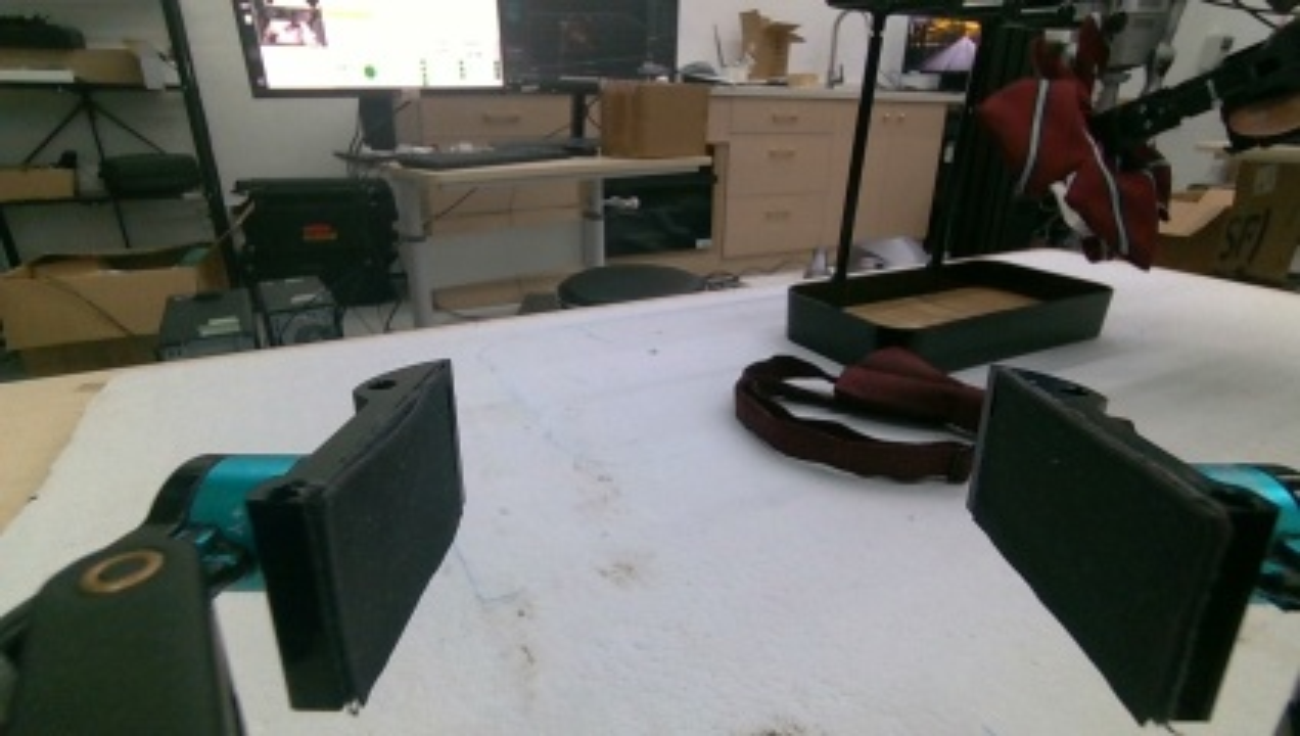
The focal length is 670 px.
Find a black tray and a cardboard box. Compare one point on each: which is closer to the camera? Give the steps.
Black tray: at (1059, 314), depth ≈ 39.2 cm
Cardboard box: at (651, 111), depth ≈ 161.0 cm
Depths: 39.2 < 161.0
Answer: black tray
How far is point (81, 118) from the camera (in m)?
2.365
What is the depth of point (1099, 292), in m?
0.408
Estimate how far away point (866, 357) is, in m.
0.354
